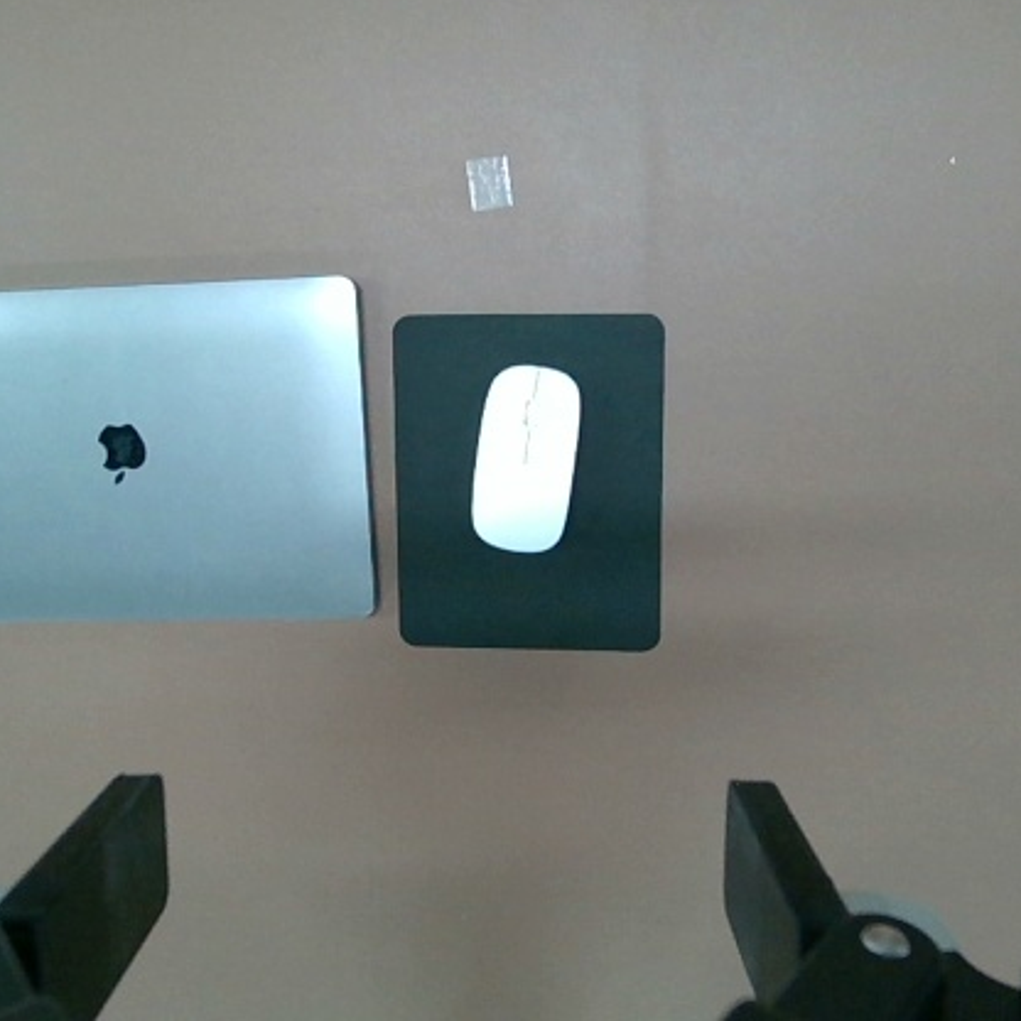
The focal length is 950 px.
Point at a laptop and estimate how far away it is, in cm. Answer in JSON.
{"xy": [133, 450], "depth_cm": 59.4}
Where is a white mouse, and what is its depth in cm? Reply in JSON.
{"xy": [526, 462], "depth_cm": 56.7}
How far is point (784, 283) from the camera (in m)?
0.55
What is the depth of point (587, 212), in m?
0.56
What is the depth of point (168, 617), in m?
0.61
